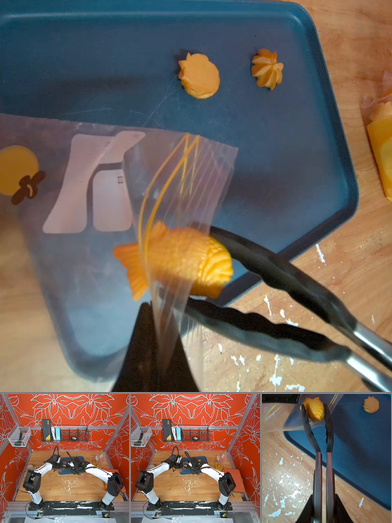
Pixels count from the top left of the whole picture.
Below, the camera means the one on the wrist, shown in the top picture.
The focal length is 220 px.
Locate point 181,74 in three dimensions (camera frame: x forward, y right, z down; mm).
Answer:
(198, -14, -104)

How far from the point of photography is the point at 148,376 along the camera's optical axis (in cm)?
6.2

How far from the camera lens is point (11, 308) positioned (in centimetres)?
13.2

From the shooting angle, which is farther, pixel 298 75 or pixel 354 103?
pixel 354 103

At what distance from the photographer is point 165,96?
0.657ft

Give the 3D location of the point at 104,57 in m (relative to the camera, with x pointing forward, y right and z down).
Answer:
(0.171, -0.078, -0.110)

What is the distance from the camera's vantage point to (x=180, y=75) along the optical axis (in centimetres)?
19.9

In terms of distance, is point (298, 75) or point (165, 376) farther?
point (298, 75)

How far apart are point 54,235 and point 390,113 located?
467mm

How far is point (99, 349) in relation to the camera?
0.522ft

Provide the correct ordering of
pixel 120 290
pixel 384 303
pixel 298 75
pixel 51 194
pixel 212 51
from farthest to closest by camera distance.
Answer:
pixel 384 303 > pixel 298 75 > pixel 212 51 > pixel 120 290 > pixel 51 194

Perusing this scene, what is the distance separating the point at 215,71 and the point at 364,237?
318 mm

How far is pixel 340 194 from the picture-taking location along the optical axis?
1.105ft

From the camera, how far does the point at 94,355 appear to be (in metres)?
0.16

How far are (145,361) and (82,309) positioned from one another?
11.8cm

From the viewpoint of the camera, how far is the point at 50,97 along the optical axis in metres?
0.15

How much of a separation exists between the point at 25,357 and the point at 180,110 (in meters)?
0.22
